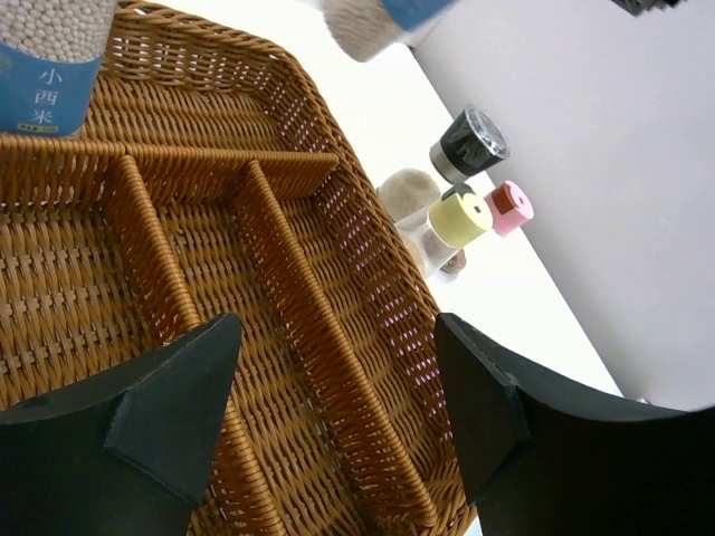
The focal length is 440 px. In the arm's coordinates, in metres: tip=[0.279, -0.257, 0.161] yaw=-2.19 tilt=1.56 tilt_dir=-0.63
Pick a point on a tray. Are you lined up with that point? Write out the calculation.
Tray: at (323, 323)
Spot straight below the gripper: (189, 431)
Error right in the picture: about 0.053 m
Error up in the picture: about 0.066 m
Picture right, in the arm's axes = (cos(yaw), sin(yaw)) = (cos(-2.19), sin(-2.19)) = (-0.580, -0.814)
Picture up, in the arm's axes = (-sin(yaw), cos(yaw)) = (0.814, -0.580)
Move = error right * picture right + error up * picture up = 0.053 * (-0.580, -0.814) + 0.066 * (0.814, -0.580) = (0.023, -0.081) m
New position = tip + move = (0.279, -0.257) + (0.023, -0.081) = (0.302, -0.338) m
Distance to move = sqrt(0.023^2 + (-0.081)^2) = 0.084 m
Lined up (within 0.02 m)? 0.084 >= 0.02, so no
